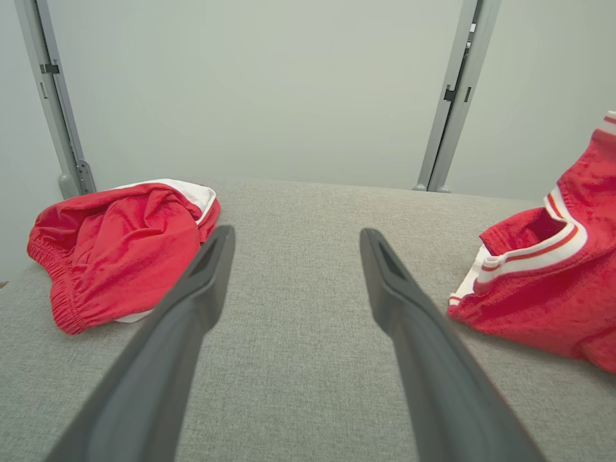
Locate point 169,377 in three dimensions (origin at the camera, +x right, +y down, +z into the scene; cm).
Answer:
(-2.8, 3.0, 6.2)

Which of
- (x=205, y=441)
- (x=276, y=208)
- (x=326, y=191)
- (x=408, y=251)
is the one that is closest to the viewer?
(x=205, y=441)

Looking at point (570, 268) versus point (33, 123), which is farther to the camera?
point (33, 123)

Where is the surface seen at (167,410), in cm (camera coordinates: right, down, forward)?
(-2.7, 3.5, 6.0)

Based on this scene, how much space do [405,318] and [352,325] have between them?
197 millimetres

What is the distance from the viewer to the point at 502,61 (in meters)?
0.727

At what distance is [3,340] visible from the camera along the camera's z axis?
224mm

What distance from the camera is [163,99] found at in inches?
30.41

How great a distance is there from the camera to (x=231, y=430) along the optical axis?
7.59 inches

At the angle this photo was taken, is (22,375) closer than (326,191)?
Yes

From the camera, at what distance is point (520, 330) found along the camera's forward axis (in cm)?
24.9

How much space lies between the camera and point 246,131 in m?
0.816

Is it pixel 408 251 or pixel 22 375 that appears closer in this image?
pixel 22 375

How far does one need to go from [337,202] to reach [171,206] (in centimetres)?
22.3

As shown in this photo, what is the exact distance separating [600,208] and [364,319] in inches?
8.45

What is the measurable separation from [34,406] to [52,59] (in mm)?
887

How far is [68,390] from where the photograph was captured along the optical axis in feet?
0.651

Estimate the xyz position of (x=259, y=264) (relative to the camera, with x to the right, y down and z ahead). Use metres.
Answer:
(-0.049, 0.033, 0.314)

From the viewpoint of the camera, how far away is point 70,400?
0.194 metres

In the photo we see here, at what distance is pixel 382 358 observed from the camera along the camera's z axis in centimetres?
24.1

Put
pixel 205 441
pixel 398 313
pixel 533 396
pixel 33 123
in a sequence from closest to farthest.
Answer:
pixel 398 313
pixel 205 441
pixel 533 396
pixel 33 123

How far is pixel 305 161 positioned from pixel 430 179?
1.145ft

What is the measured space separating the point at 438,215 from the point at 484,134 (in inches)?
20.32
